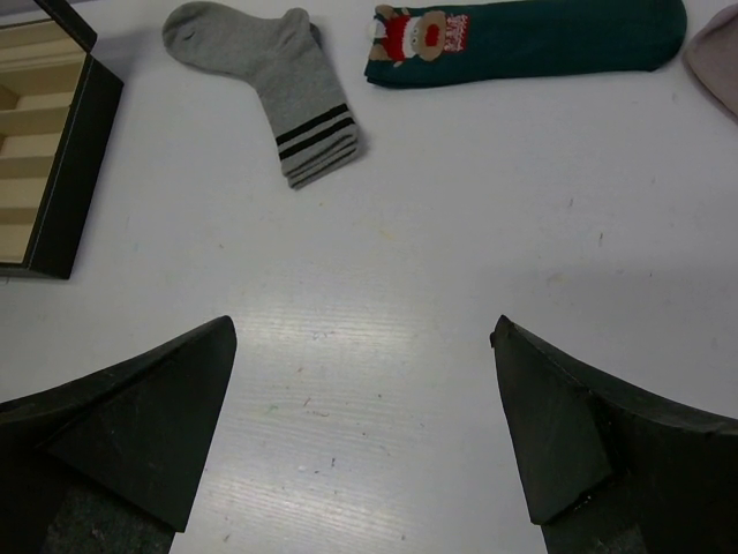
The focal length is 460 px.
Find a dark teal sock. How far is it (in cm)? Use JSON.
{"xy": [444, 45], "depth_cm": 41.9}
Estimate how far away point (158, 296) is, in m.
0.444
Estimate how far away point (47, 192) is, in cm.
45.9
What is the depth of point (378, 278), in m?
0.386
